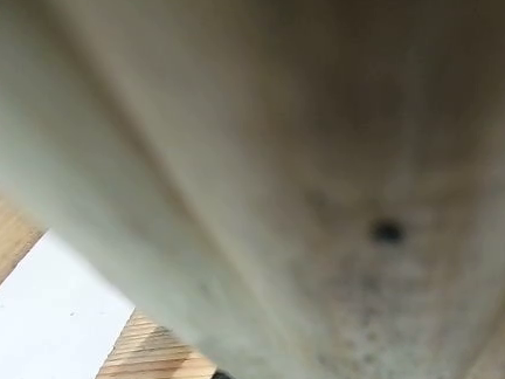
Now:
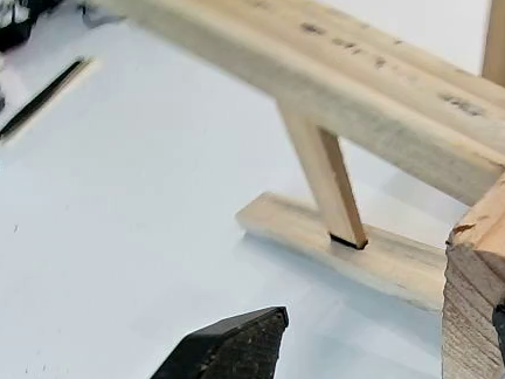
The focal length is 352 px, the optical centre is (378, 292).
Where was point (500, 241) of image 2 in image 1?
moved
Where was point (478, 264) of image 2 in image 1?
moved
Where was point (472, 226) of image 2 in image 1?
moved
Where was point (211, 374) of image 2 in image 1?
on the gripper
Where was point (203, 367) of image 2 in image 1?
on the gripper
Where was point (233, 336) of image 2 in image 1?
on the gripper
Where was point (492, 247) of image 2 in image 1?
moved
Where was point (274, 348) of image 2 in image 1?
on the gripper
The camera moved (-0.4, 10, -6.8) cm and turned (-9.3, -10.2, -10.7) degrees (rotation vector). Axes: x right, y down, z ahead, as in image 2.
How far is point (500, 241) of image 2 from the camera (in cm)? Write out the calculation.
Same point in image 1: it moved, so can't triangulate
Depth ~ 8.2 cm
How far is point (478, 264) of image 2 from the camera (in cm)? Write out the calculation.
Same point in image 1: it moved, so can't triangulate
Depth ~ 8.7 cm
